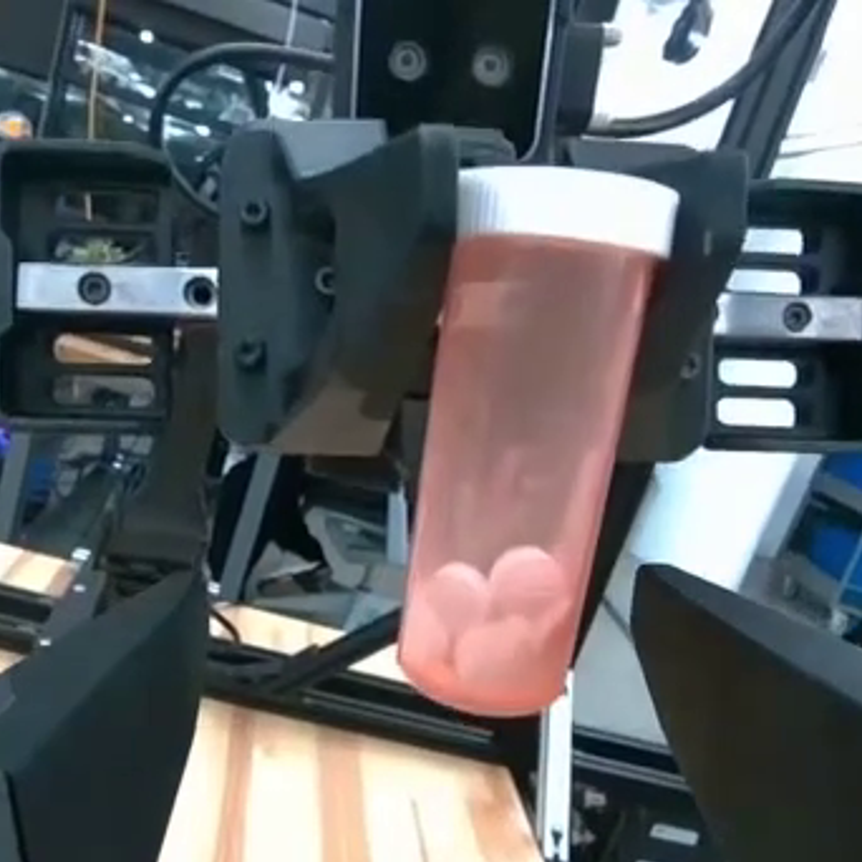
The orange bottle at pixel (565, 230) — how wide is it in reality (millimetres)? Looks like 21 mm.
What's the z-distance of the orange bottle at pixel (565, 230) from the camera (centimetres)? About 8 cm.
